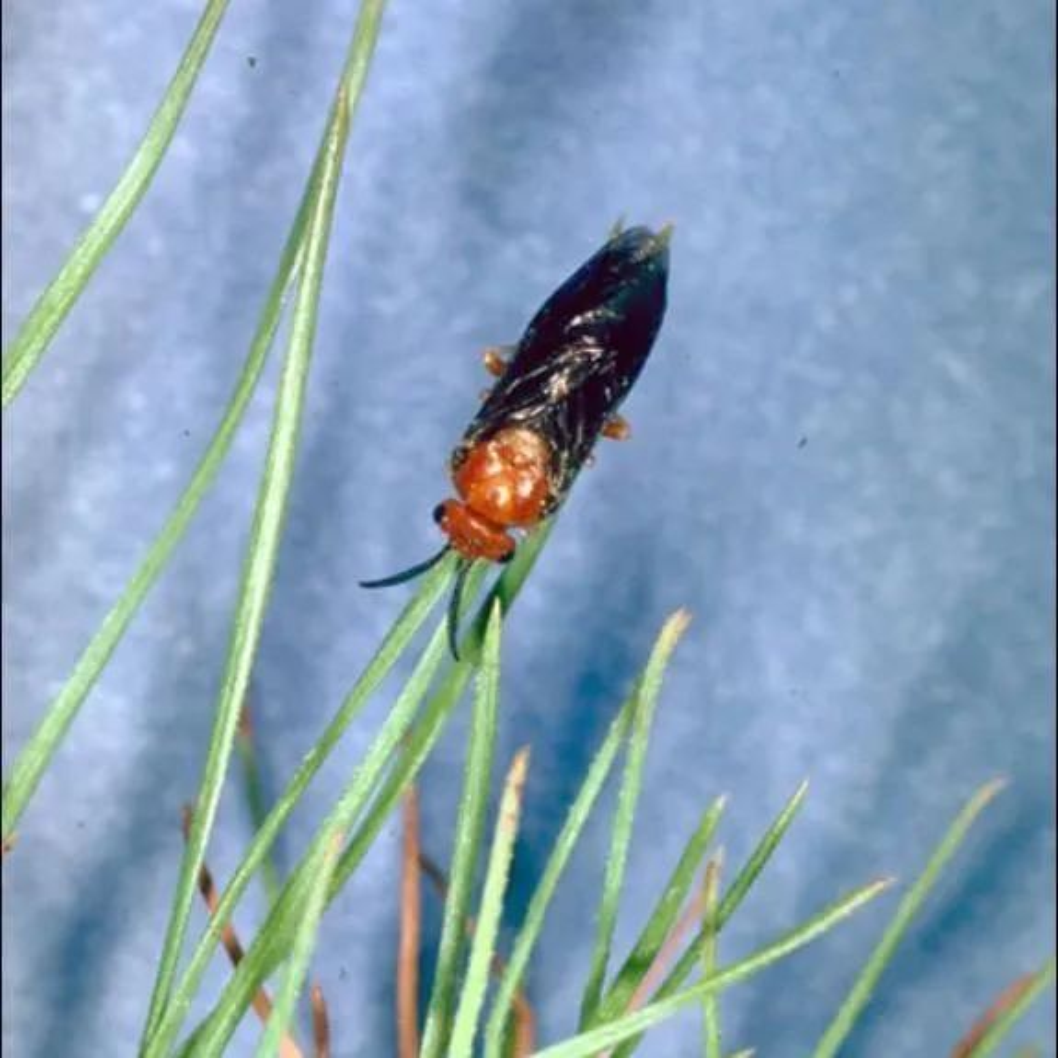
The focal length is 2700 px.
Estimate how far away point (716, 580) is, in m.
0.093
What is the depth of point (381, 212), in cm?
8.9
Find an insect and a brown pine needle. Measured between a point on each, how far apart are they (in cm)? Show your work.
Insect: at (549, 405), depth ≈ 7.3 cm
Brown pine needle: at (234, 946), depth ≈ 6.2 cm
Offset in the image plane ≈ 1.5 cm
Depth offset = 7.3 − 6.2 = 1.1 cm
Straight-line distance = √(offset in the image plane² + depth offset²) = √(1.5² + 1.1²) = 1.9 cm
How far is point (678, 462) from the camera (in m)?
0.092
